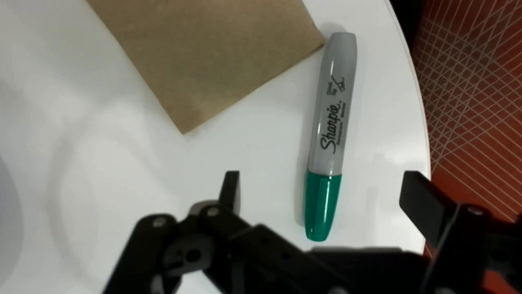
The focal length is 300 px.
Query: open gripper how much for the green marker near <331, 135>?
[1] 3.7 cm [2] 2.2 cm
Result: 2
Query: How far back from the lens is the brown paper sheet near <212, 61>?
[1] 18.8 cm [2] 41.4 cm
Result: 1
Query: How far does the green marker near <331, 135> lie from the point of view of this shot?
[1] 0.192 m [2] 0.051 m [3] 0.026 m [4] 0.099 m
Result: 1
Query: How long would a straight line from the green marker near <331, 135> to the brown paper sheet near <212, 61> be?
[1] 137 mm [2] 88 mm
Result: 2
